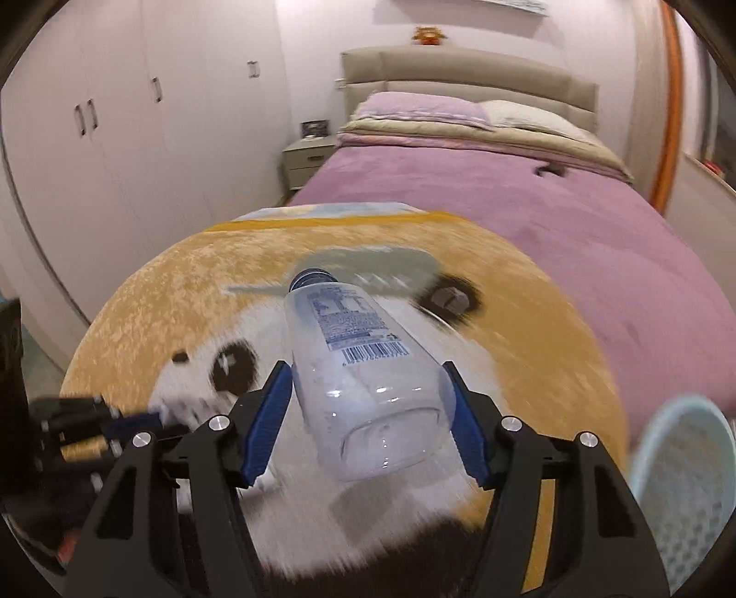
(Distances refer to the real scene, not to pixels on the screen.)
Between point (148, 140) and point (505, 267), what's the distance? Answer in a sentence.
The segment joining point (148, 140) and point (505, 267) has a length of 132.7cm.

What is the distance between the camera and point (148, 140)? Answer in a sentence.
The distance between the lens and point (148, 140) is 77.0cm.

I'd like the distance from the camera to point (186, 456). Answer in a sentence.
Along the camera's viewing axis, point (186, 456) is 5.6cm out.

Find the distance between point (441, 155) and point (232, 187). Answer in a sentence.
The estimated distance from point (232, 187) to point (441, 155) is 116.4cm.

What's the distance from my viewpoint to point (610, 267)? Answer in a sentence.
Looking through the camera, point (610, 267) is about 52.7cm away.

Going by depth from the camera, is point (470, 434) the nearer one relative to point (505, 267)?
Yes.

